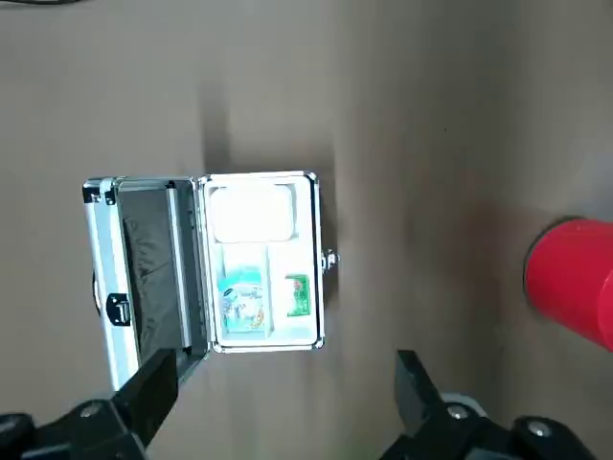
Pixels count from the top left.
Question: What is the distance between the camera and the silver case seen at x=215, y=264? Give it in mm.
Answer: 529 mm.

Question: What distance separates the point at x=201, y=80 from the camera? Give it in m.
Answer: 0.589 m.

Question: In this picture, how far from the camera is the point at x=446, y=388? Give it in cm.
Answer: 66.9 cm.

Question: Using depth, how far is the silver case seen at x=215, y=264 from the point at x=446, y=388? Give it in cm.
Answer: 47.2 cm.

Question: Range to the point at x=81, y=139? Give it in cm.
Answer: 60.3 cm.

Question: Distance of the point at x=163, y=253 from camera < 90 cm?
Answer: Yes.

